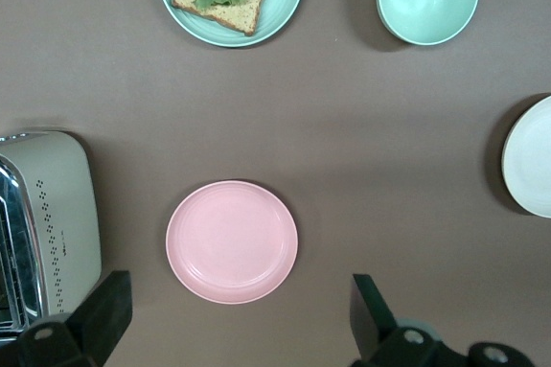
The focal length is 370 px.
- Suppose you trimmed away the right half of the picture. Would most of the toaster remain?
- yes
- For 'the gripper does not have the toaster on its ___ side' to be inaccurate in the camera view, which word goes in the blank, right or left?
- left
